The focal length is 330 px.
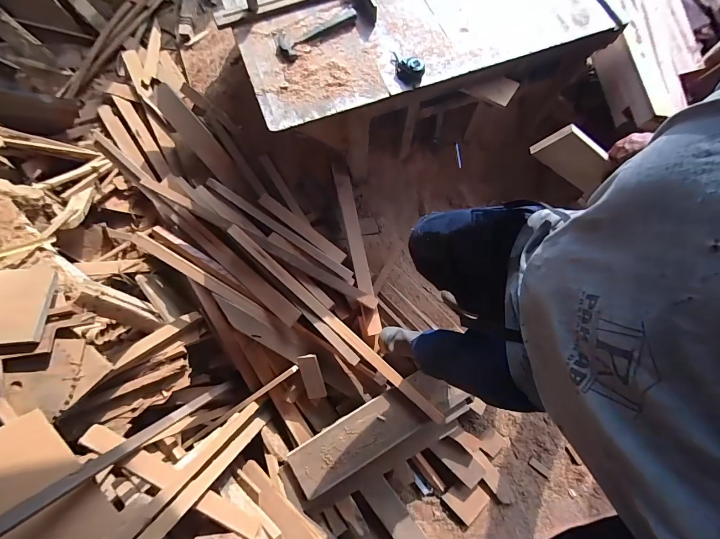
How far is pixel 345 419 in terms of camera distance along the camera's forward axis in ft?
4.198

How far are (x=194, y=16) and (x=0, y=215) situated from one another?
6.245 ft

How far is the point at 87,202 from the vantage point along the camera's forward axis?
1.641 meters

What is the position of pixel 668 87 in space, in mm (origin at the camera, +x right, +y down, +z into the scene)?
(1114, -658, 1199)

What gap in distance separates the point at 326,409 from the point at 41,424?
890mm

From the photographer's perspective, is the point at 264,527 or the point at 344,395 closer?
the point at 264,527

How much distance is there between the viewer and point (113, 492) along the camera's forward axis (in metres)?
1.165

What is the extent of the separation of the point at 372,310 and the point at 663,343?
1139mm

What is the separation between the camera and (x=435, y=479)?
1.500 metres

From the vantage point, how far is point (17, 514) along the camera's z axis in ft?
2.065

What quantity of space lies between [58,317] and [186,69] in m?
1.840

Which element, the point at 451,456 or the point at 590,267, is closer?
the point at 590,267

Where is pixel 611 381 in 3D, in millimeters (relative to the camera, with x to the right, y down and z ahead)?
(183, 81, 241)

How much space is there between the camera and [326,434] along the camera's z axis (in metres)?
1.269

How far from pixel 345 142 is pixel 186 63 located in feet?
5.353

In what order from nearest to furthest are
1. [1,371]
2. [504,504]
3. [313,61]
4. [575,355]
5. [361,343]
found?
[575,355], [1,371], [313,61], [361,343], [504,504]

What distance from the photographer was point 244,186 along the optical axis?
4.645ft

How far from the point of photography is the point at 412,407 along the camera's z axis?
1.282 meters

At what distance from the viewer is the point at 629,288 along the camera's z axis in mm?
237

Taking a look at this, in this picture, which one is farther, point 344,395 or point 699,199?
point 344,395

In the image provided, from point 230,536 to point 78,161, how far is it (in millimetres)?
1847

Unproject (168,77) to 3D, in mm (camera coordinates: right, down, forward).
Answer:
(-1163, -1170, 2020)

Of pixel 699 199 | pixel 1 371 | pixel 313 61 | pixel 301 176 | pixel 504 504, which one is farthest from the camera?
pixel 504 504
